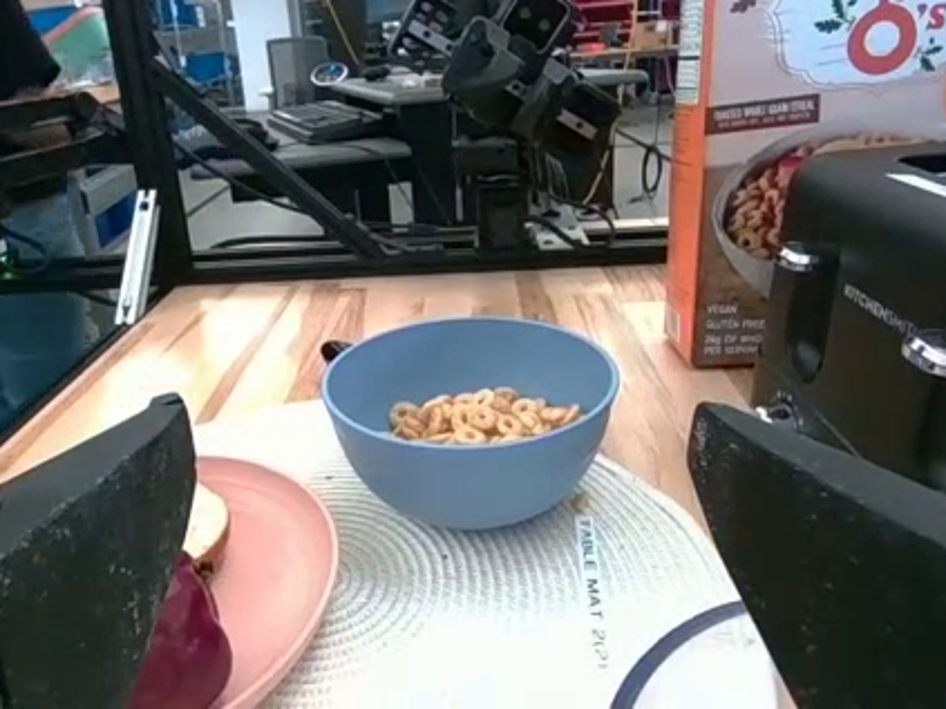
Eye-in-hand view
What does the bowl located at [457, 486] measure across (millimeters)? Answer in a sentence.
The physical width of the bowl located at [457, 486] comes out to 125 mm.

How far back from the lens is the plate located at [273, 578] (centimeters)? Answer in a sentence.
The camera sees the plate located at [273, 578] at a depth of 33.2 cm.

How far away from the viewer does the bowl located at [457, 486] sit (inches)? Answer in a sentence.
In camera coordinates, the bowl located at [457, 486] has a depth of 12.5 in.

